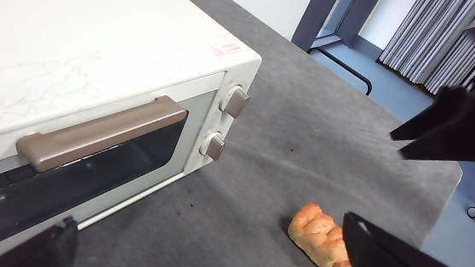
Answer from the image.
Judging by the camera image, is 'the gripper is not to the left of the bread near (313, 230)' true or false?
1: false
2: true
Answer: 1: false
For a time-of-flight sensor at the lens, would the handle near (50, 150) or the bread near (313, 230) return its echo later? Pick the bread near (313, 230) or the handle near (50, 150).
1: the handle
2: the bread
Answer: 2: the bread
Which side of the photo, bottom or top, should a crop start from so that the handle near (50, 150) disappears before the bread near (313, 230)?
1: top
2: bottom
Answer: 1: top
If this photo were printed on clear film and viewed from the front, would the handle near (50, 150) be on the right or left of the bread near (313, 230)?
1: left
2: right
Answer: 1: left
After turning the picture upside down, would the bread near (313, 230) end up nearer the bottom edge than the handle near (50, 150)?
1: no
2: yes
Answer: 1: no
